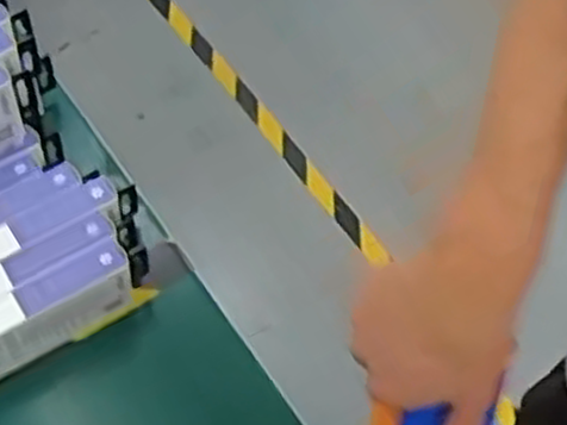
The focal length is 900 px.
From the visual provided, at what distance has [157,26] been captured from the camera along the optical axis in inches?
77.79

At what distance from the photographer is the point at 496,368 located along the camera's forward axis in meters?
0.489

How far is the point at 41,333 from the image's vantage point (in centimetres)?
68.5

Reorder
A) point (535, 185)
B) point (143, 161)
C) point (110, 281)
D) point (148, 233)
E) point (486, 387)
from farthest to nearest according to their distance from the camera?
point (143, 161) → point (148, 233) → point (110, 281) → point (486, 387) → point (535, 185)

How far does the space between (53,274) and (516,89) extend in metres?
0.379

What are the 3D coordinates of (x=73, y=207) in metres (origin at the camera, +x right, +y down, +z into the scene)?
(-0.167, -0.004, 0.706)

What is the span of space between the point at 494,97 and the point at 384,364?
15.5cm

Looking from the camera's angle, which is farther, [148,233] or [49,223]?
[148,233]

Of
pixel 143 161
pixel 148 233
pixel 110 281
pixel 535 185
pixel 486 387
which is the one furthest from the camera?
pixel 143 161

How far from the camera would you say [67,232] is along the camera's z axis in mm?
693

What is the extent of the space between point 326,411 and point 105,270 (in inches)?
46.57

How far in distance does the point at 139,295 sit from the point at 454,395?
1.087 feet

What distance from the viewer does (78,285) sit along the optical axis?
0.668 metres

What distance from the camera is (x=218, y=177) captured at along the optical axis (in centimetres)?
189.4

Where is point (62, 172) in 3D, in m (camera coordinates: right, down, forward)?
(-0.180, -0.033, 0.724)

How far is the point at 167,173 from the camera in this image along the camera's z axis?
1871 mm

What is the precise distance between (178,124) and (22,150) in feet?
3.919

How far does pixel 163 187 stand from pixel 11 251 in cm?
118.2

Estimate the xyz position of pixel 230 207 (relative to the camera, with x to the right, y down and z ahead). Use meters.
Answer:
(-0.111, -0.010, 1.869)

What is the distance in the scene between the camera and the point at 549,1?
0.439m

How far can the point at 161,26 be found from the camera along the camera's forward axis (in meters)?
1.982

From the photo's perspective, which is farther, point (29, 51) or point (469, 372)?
point (29, 51)
